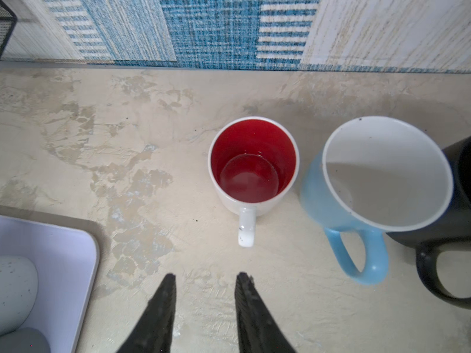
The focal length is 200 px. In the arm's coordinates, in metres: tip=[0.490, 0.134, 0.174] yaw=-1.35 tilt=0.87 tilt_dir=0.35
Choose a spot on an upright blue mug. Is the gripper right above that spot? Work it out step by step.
Upright blue mug: at (385, 170)
Going straight down, the gripper lands at: (224, 272)
Error right in the image ~ 0.156 m
Error up in the image ~ 0.082 m
Image right, in the arm's axes = (cos(yaw), sin(yaw)) = (cos(-1.35), sin(-1.35)) = (0.219, -0.976)
Image up, in the arm's axes = (-sin(yaw), cos(yaw)) = (0.976, 0.219)
Move = error right * image right + error up * image up = 0.156 * (0.219, -0.976) + 0.082 * (0.976, 0.219) = (0.114, -0.134) m
Target = tip + move = (0.490, 0.134) + (0.114, -0.134) = (0.604, 0.000) m
Distance to move = sqrt(0.114**2 + (-0.134)**2) = 0.176 m
Lined up (within 0.02 m)? 0.176 >= 0.02, so no
